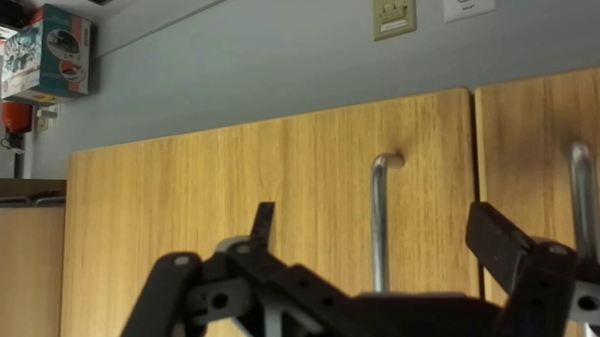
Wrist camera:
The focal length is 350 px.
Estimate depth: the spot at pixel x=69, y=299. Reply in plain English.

Looking through the camera, the spot at pixel x=69, y=299 is about 422 millimeters away.

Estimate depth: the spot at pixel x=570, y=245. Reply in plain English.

Looking through the camera, the spot at pixel x=570, y=245 is about 157 millimeters away.

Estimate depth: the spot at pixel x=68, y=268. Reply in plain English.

Looking through the camera, the spot at pixel x=68, y=268 is about 427 millimeters away.

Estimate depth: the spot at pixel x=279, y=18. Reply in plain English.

Looking through the camera, the spot at pixel x=279, y=18 is about 734 millimeters away.

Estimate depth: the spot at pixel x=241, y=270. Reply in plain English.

Looking through the camera, the spot at pixel x=241, y=270 is about 106 millimeters away.

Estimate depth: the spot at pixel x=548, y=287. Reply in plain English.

Looking through the camera, the spot at pixel x=548, y=287 is about 90 millimeters away.

